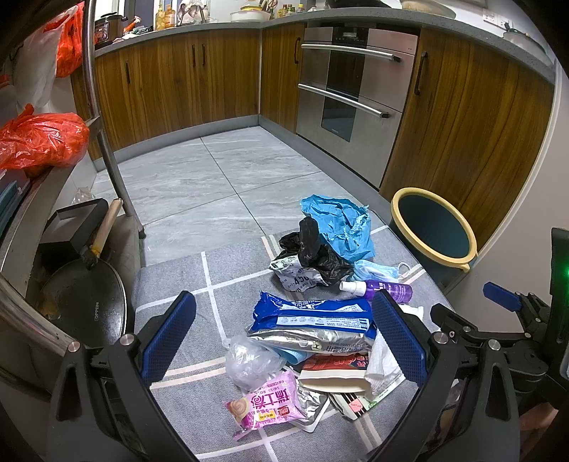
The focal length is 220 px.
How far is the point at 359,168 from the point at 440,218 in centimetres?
40.5

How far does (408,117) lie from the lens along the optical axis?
53.0cm

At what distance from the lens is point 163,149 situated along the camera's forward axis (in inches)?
47.13

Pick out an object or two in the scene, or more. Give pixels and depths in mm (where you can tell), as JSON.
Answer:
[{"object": "grey checked mat", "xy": [185, 281], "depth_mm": 332}, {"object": "clear plastic wad", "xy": [249, 363]}, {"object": "steel oven", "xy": [356, 85], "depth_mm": 646}, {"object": "wok lid", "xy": [84, 302]}, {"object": "pink snack packet", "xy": [265, 405], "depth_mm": 169}, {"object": "black box", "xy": [73, 226]}]

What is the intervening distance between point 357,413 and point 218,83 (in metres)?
1.56

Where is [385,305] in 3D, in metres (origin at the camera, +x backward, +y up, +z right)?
(-0.095, -0.035, 0.051)

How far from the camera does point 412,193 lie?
0.51m

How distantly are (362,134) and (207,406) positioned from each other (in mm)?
892

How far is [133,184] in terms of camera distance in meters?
0.93

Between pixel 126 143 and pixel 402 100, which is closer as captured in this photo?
pixel 402 100

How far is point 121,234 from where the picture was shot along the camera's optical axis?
1.791 feet

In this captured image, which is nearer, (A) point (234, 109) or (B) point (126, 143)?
(B) point (126, 143)

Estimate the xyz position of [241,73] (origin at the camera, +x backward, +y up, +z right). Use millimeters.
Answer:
(-1125, 1034, -263)

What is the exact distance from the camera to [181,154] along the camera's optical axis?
114.6 cm

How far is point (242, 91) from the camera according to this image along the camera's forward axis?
121.8 centimetres

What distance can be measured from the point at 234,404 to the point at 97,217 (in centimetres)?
53.6

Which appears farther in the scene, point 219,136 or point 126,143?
point 219,136

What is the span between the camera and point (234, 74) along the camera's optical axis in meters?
1.11
